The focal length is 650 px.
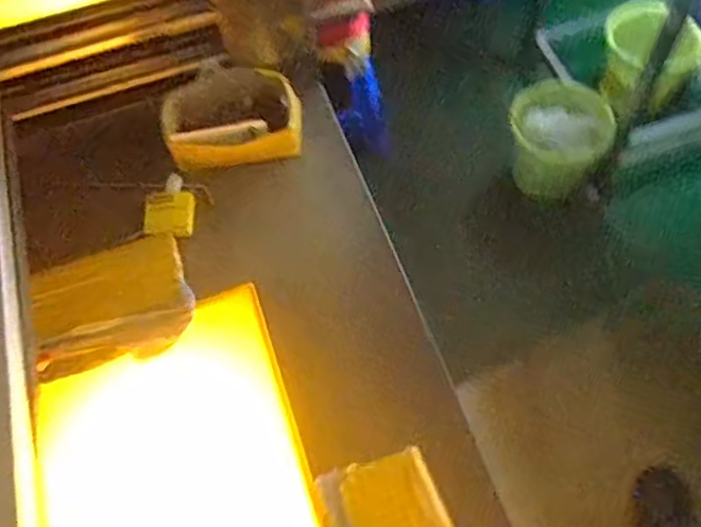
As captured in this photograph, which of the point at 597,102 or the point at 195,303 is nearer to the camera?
the point at 195,303

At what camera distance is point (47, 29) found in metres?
0.86

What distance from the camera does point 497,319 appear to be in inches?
62.17

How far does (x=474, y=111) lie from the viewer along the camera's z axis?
6.558 ft

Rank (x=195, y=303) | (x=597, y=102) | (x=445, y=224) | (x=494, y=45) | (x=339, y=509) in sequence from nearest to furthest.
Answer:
1. (x=339, y=509)
2. (x=195, y=303)
3. (x=597, y=102)
4. (x=494, y=45)
5. (x=445, y=224)

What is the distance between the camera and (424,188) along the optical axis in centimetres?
208.1

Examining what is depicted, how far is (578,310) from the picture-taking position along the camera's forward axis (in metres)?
1.45

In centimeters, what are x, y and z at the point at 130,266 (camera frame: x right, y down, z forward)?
(-31.1, 0.4, 91.6)

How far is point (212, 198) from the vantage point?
1026 millimetres

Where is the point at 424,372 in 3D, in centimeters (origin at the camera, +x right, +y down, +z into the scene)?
(12.9, 19.1, 113.8)

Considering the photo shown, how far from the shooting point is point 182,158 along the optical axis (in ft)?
3.19

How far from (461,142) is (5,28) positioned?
1.42m

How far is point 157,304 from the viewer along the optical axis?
89.8cm

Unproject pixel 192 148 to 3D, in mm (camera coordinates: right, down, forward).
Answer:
(-232, -170, 956)

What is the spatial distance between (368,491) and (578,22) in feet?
5.00

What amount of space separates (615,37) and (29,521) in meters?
1.77

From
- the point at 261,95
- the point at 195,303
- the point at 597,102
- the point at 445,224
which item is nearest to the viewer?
the point at 195,303

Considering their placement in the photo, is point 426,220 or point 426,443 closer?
point 426,443

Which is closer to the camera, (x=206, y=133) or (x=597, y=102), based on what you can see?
(x=206, y=133)

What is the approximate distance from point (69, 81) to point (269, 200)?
342mm

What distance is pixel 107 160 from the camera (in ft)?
3.32

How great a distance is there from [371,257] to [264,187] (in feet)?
0.73

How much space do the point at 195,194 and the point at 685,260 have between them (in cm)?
94.5
